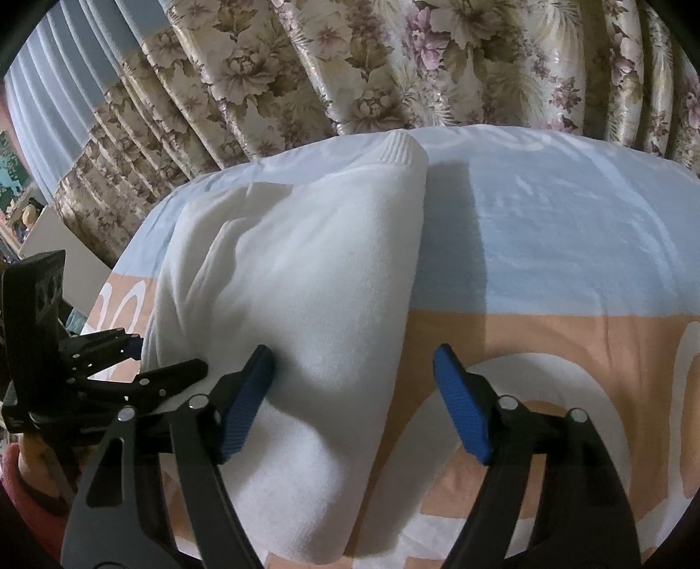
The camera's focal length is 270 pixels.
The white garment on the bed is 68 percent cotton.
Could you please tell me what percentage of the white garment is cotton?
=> 68 percent
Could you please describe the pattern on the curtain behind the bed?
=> The curtain has a pattern of flowers and leaves.
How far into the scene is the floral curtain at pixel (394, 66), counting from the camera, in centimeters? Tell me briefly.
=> Somewhere near 40.1cm.
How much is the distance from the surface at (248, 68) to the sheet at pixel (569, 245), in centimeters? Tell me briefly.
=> The distance is about 62.2cm.
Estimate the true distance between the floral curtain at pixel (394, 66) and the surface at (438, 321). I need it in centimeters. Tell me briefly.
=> Looks like 50.9cm.
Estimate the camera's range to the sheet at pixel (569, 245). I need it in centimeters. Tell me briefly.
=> Its depth is about 14.4cm.
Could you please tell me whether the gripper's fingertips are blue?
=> Yes, they are blue.
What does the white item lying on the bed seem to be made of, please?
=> It seems to be made of soft, fleecy fabric.
